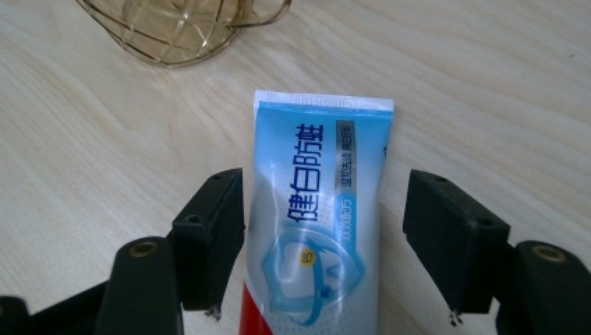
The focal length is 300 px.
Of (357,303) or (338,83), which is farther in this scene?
(338,83)

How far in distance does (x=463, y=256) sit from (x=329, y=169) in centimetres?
5.3

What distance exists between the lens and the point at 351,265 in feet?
0.31

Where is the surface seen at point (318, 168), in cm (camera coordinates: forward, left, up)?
(11.1, -0.9, 0.0)

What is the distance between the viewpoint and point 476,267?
0.218 feet

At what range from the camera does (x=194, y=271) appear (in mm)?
68

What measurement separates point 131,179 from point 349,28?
4.93 inches

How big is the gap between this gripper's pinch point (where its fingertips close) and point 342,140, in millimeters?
20

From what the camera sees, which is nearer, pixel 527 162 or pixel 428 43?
pixel 527 162

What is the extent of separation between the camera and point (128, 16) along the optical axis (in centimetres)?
12.2

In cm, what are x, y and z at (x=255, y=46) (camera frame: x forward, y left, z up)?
(15.1, 2.0, 6.0)

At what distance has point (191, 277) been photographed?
0.223ft

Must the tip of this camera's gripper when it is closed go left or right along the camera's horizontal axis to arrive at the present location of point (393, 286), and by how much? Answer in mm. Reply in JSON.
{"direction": "right", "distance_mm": 28}

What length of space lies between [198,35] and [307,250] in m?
0.11

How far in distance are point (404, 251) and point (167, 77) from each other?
134mm

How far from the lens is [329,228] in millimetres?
100

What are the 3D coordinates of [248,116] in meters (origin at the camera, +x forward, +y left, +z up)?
(0.139, 0.021, 0.023)

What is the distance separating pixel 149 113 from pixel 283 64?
0.222ft

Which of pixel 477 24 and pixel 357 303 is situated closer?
pixel 357 303

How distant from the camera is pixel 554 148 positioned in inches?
4.95

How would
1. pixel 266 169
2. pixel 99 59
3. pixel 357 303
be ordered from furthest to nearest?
pixel 99 59, pixel 266 169, pixel 357 303

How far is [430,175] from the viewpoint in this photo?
0.09 m

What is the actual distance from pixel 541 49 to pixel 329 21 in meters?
0.10

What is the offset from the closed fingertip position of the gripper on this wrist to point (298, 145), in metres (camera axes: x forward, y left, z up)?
(0.003, 0.007, 0.015)

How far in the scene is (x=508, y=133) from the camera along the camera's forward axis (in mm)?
129

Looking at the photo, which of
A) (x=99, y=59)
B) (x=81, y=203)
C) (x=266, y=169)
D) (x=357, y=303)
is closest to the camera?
(x=357, y=303)

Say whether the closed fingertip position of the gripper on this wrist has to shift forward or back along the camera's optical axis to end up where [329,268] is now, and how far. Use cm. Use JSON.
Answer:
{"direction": "back", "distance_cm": 1.9}
